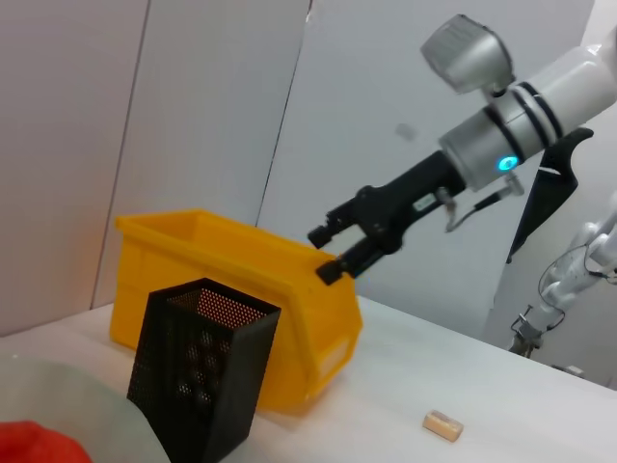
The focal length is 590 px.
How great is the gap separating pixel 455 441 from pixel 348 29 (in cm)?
63.8

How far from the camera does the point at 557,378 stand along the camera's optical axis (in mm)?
778

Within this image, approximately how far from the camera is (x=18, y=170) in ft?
1.563

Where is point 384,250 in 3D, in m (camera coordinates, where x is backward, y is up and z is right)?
(-0.534, -0.015, 0.075)

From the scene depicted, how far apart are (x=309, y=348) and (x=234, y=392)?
0.086 m

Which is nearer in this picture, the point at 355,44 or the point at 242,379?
the point at 242,379

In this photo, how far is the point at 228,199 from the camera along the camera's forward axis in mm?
860

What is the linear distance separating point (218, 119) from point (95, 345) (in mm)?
337

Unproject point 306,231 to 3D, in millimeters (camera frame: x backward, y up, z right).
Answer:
(-987, 3, 6)

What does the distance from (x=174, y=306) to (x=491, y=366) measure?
50.8 centimetres

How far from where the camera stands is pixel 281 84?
36.03 inches

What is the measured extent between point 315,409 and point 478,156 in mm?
268

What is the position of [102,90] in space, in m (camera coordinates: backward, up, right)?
(-0.536, 0.130, -0.181)

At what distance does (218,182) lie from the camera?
0.814 meters

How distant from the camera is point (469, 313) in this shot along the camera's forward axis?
0.931 m

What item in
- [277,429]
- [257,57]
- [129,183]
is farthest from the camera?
[257,57]

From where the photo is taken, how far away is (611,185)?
2426 mm

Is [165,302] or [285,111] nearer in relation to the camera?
[165,302]

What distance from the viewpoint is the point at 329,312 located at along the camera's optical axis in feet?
1.979

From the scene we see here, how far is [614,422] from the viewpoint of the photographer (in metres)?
0.682

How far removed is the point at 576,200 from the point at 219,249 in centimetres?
222.5

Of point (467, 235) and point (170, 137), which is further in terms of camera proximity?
point (467, 235)

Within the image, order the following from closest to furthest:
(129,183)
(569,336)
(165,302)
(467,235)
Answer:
1. (165,302)
2. (129,183)
3. (467,235)
4. (569,336)
